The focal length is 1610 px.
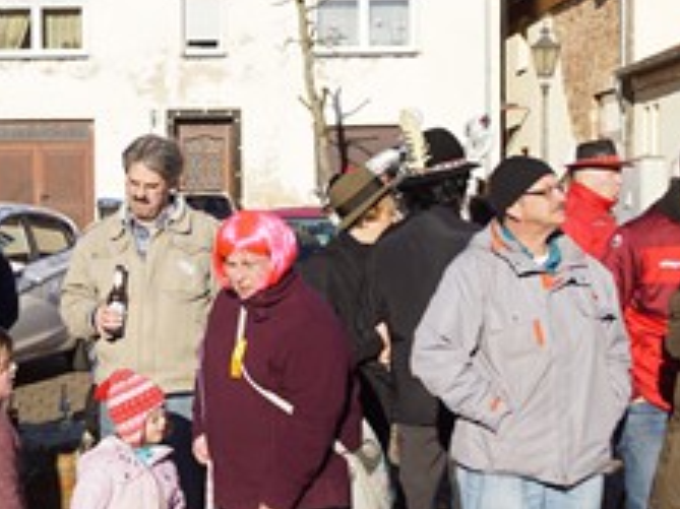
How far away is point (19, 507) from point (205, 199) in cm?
2048

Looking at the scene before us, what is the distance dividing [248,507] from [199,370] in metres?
0.58

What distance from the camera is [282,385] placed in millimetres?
5803

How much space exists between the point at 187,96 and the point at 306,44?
126 inches

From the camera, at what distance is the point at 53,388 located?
1468cm

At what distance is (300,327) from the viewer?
5807 mm

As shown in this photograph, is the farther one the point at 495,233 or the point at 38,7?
the point at 38,7

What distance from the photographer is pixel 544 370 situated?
551 centimetres

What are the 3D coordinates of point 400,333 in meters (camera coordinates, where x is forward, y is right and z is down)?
(6.84, 0.25, 0.33)

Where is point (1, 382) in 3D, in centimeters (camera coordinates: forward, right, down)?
(587, -125, 47)

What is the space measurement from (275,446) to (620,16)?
24370 mm

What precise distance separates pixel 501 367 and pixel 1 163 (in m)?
28.9

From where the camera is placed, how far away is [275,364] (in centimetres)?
579

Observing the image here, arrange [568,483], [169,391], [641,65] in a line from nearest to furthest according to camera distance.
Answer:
[568,483], [169,391], [641,65]

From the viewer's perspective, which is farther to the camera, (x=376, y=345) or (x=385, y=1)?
(x=385, y=1)

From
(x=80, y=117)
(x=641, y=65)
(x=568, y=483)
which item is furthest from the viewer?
(x=80, y=117)

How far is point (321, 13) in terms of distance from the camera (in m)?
34.1

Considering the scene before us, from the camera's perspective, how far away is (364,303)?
6872mm

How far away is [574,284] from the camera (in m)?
5.61

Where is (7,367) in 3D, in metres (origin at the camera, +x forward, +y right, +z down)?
(5.89, -1.23, 0.42)

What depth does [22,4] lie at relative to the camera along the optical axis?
33.4 m

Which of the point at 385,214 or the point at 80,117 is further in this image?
the point at 80,117

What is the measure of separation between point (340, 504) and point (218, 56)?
93.7 ft
